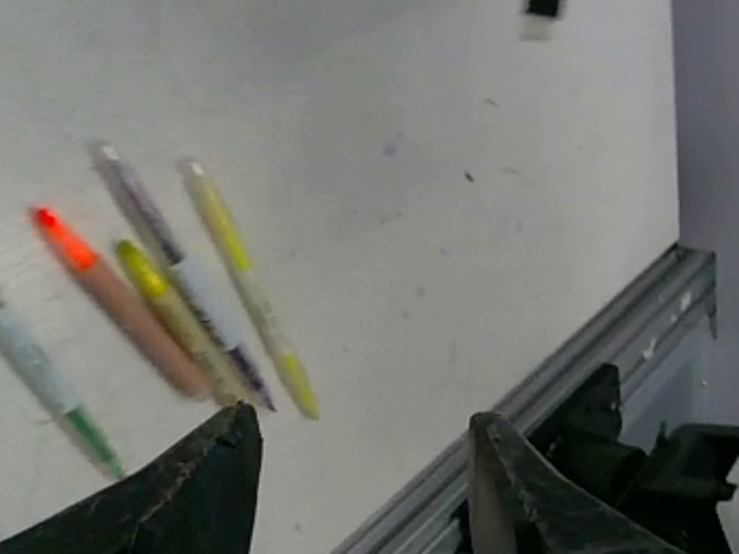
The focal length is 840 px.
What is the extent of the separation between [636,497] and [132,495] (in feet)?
1.522

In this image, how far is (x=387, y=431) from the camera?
18.25 inches

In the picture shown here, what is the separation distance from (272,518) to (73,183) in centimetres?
19.2

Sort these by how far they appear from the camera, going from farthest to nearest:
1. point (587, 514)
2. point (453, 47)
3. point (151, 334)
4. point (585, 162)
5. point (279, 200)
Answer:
point (585, 162) → point (453, 47) → point (279, 200) → point (151, 334) → point (587, 514)

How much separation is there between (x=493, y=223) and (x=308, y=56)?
6.93 inches

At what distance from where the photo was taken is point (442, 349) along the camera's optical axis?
491 mm

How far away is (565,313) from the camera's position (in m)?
0.593

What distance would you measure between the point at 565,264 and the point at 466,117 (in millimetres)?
158

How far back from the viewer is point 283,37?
1.218ft

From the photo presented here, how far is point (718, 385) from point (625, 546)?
806mm

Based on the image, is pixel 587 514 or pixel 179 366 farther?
pixel 179 366

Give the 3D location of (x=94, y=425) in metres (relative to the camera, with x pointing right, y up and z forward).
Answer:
(-0.107, -0.058, 0.324)

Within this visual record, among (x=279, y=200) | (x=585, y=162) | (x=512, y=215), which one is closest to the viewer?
(x=279, y=200)

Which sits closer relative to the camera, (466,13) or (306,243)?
(306,243)

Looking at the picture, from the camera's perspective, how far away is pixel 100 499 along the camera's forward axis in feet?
0.329

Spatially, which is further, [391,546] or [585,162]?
[585,162]

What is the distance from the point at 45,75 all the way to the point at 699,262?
0.616 metres

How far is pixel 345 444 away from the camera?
0.439 meters

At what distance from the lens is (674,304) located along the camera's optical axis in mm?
729

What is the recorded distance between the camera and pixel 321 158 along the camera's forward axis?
0.397 meters

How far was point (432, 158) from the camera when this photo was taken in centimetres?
45.7

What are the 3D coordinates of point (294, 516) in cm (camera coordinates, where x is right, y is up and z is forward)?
(-3.8, -12.2, 41.7)

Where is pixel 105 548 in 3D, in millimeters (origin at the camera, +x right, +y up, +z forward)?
(-27, -28, 83)
